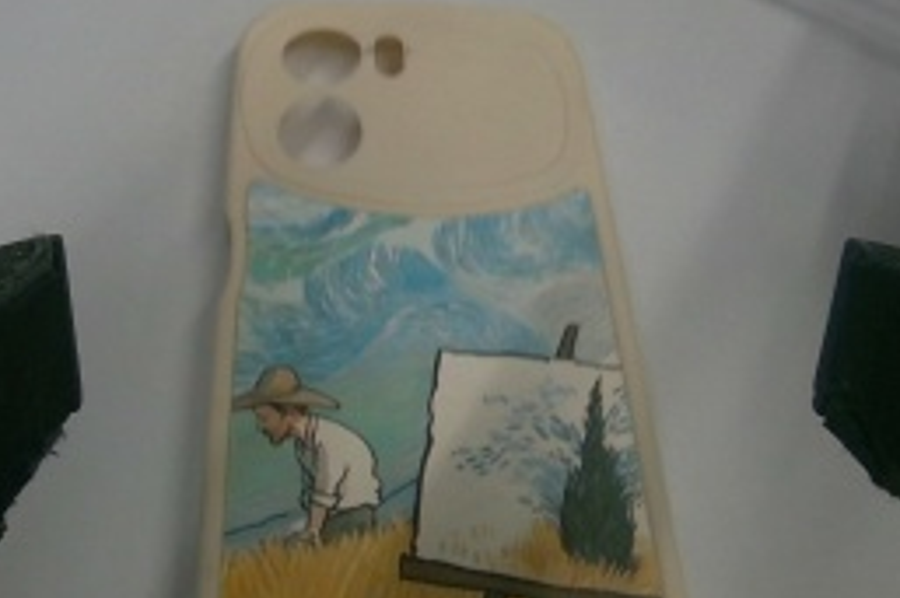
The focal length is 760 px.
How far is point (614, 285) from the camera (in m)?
0.153
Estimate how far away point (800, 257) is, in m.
0.173
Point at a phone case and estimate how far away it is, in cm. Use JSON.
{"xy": [435, 498], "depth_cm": 12.9}
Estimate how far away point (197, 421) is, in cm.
14.4
